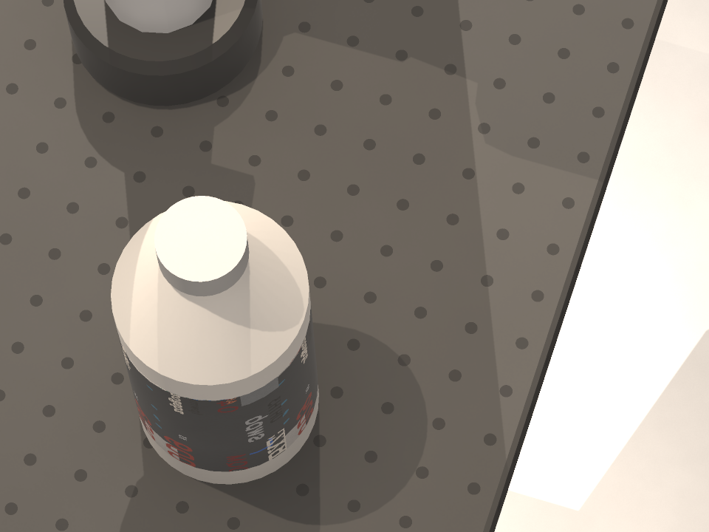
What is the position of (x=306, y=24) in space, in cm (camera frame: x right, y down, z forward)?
(-1.8, -9.4, 120.0)

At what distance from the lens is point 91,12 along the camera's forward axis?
3.820 ft

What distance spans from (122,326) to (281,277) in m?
0.056

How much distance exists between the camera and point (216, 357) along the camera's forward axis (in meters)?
1.025

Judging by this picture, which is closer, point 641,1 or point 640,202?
point 641,1

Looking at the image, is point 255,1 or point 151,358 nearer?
point 151,358

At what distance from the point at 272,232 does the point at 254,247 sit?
21 mm

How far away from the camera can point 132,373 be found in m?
1.066

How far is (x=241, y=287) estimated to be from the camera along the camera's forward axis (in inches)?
39.93

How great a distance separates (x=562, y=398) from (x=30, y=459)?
0.818m

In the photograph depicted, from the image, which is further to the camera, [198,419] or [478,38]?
[478,38]

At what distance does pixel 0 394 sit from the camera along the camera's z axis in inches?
45.11

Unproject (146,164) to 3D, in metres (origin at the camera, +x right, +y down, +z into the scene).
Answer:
(-0.079, -0.039, 1.179)

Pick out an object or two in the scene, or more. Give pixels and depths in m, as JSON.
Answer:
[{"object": "bottle", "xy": [218, 339], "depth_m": 1.021}]

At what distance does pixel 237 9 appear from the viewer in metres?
1.164

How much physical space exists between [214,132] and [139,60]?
1.80 inches

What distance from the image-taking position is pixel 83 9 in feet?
3.822

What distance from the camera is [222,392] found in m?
1.039
